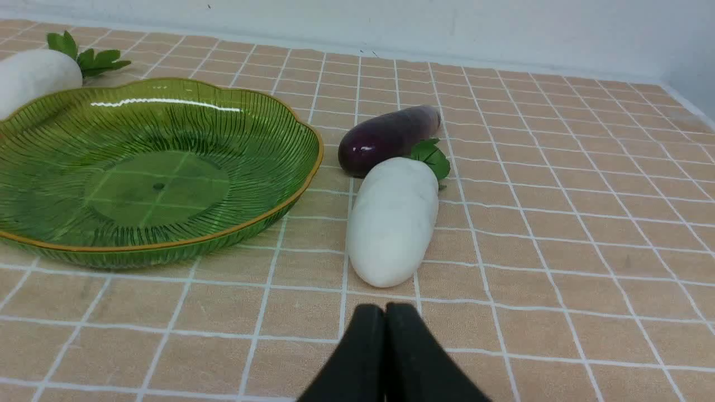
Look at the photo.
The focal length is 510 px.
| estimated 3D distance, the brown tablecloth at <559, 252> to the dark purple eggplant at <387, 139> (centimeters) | 16.6 |
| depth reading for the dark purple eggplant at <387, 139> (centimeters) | 43.6 |
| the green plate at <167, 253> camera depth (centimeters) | 30.1 |
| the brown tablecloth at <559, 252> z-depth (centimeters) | 39.1 |
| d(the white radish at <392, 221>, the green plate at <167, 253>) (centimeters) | 13.7 |
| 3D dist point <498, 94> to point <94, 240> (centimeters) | 49.4 |
